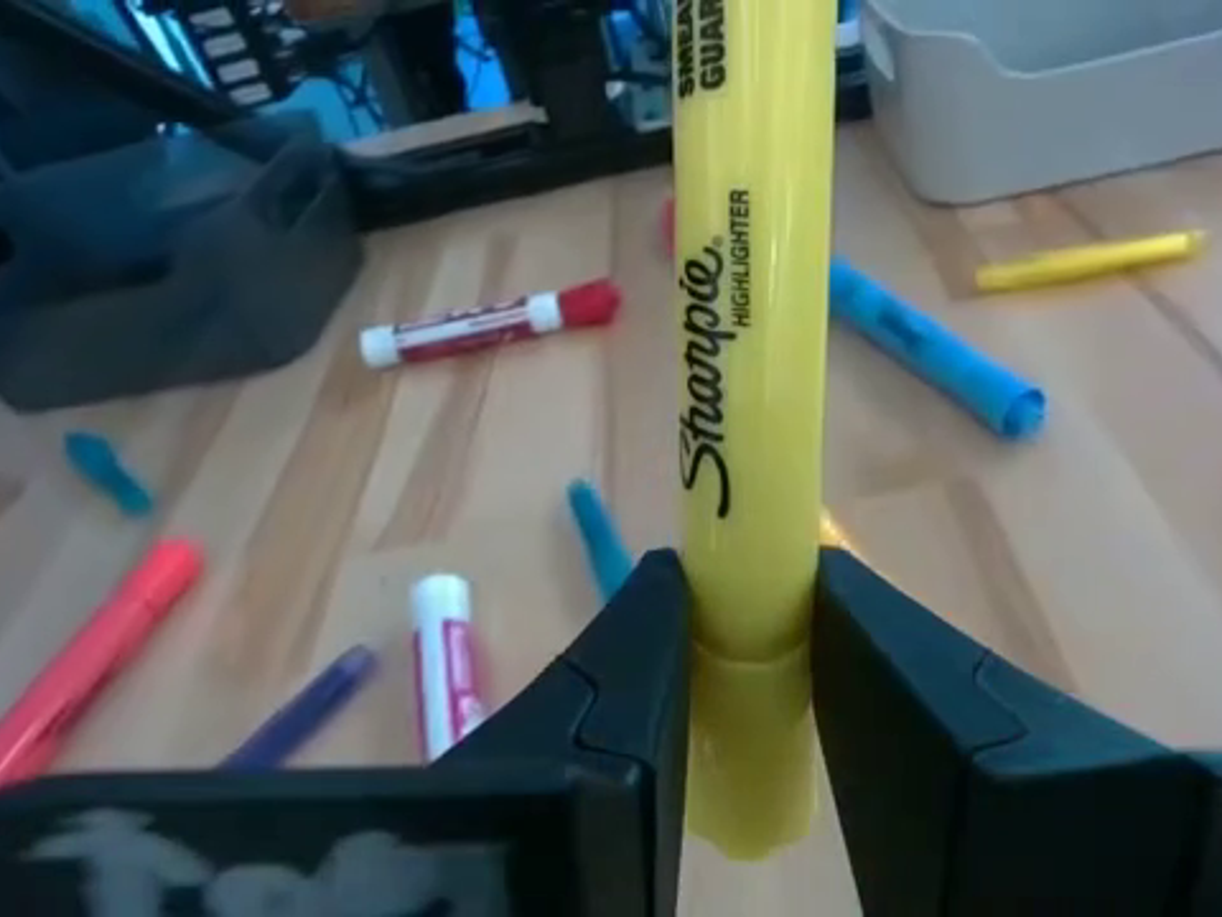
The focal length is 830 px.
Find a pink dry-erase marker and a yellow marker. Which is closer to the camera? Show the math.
Pink dry-erase marker: pixel (543, 314), depth ≈ 37.1 cm
Yellow marker: pixel (752, 64), depth ≈ 8.0 cm
Comparison: 8.0 < 37.1
Closer: yellow marker
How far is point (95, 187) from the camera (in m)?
0.481
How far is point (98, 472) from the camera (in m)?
0.362
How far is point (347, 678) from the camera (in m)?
0.251
